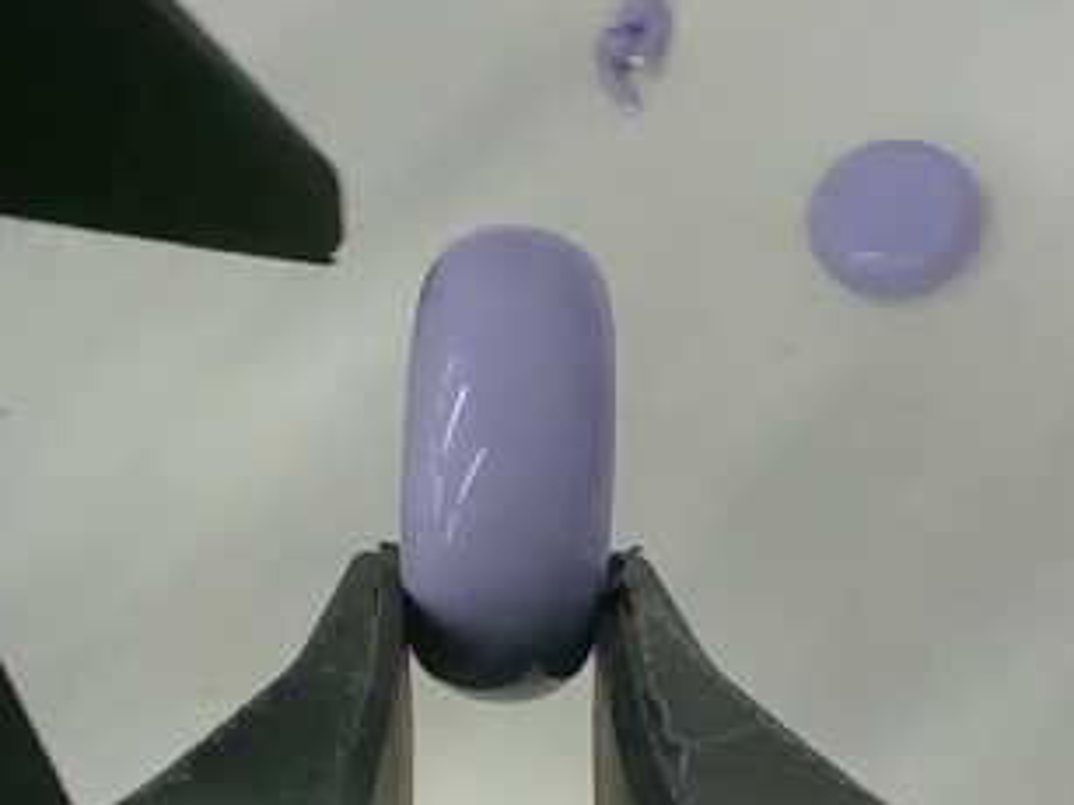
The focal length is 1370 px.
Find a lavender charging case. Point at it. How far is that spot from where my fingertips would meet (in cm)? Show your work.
Where the fingertips would meet: at (514, 579), depth ≈ 14.9 cm
Lavender charging case: at (516, 453), depth ≈ 12.1 cm
Ahead = object depth - fingertip depth = 12.1 - 14.9 = -2.8 cm
Right of the fingertips ≈ 0.0 cm
Down from the fingertips ≈ -1.4 cm
Distance = √(ahead² + right² + down²) = √((-2.8)² + 0.0² + (-1.4)²) = 3.1 cm
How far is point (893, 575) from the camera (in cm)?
37.5
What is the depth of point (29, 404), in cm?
51.8
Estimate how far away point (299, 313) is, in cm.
48.6
